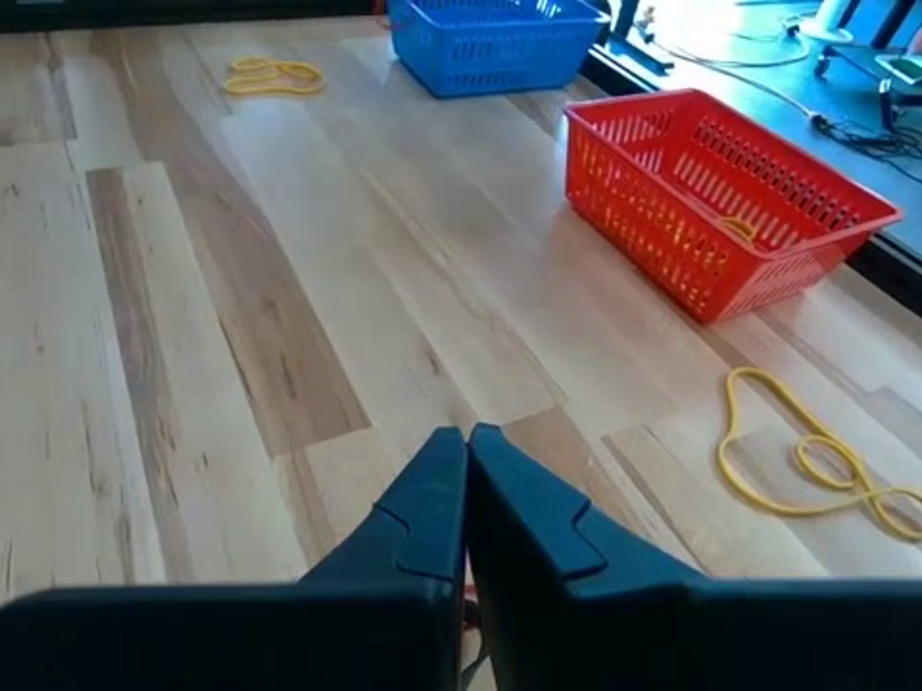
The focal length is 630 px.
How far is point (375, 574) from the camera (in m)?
0.06
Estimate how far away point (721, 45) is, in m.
3.16
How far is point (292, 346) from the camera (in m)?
0.28
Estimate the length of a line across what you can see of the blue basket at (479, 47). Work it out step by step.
True size ~ 15.5 cm
Opposite edges: (394, 48), (588, 48)
Apparent size = 588 - 394 = 194 px
